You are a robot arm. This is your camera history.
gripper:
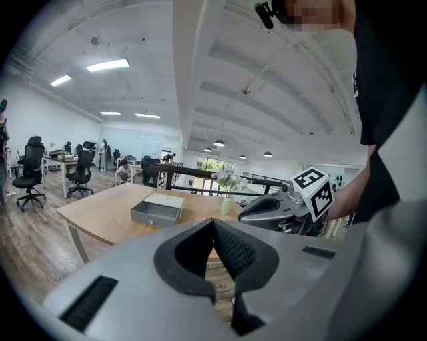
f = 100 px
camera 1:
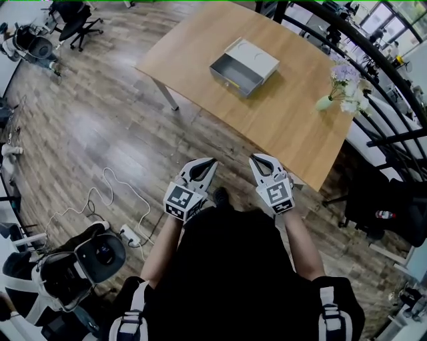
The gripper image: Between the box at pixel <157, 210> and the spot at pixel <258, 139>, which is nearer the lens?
box at pixel <157, 210>

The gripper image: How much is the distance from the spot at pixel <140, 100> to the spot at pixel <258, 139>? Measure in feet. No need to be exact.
21

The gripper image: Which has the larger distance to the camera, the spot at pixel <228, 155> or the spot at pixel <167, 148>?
spot at pixel <228, 155>

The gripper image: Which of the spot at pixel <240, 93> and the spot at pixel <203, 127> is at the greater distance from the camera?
spot at pixel <203, 127>

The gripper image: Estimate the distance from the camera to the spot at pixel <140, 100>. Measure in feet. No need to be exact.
11

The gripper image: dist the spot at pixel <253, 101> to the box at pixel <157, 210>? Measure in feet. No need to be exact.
13

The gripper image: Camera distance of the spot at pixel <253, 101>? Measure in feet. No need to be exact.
10

